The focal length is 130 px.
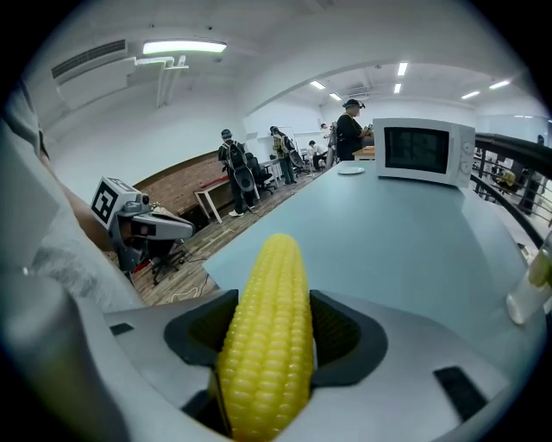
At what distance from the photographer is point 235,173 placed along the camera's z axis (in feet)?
7.30

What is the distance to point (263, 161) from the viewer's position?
367.6cm

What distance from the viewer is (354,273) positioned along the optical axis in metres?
0.18

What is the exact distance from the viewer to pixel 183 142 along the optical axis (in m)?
2.10

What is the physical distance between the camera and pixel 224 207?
3273 millimetres

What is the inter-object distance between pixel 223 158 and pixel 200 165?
0.90m

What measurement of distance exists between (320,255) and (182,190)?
3139 mm

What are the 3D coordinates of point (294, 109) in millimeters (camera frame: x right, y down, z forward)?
(707, -4467, 4005)

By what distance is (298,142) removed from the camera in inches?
179.87

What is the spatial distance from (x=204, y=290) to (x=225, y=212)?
2.03 meters

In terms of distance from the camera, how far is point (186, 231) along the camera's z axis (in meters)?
0.21

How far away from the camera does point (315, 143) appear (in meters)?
3.71

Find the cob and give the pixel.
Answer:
(269, 294)

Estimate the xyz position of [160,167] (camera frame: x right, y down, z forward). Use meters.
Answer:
(-2.250, -1.141, 1.925)

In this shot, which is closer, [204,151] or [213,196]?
[204,151]

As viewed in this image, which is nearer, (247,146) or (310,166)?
(247,146)

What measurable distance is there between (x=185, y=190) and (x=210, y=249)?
161.8 cm
